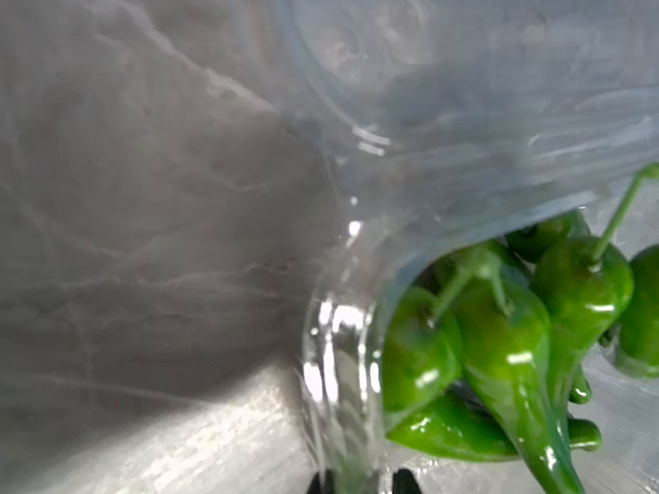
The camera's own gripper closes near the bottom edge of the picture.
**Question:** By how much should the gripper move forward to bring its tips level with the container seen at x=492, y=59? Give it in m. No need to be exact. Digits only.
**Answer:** 0.09

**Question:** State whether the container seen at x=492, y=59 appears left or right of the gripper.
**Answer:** right

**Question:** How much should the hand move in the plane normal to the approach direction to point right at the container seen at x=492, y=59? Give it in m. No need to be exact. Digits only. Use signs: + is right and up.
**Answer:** [0.04, 0.08]

